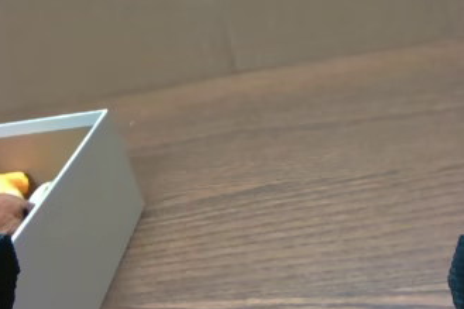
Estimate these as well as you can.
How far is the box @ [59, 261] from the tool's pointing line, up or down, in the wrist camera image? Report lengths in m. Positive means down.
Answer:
0.145
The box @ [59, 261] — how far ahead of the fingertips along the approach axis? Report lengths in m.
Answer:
0.144
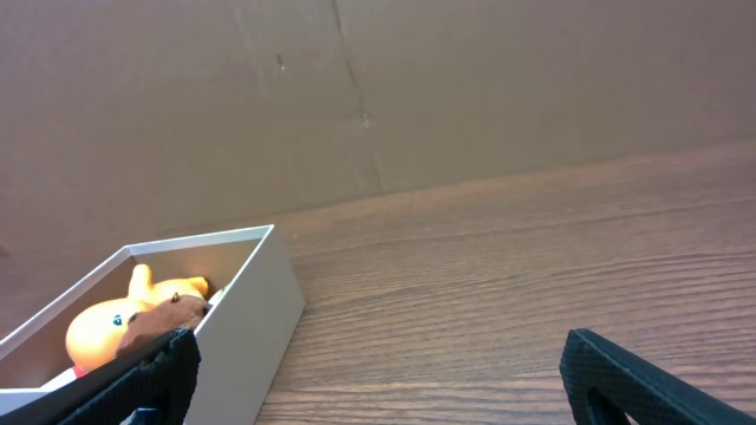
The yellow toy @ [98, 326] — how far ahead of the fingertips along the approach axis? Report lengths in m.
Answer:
0.163
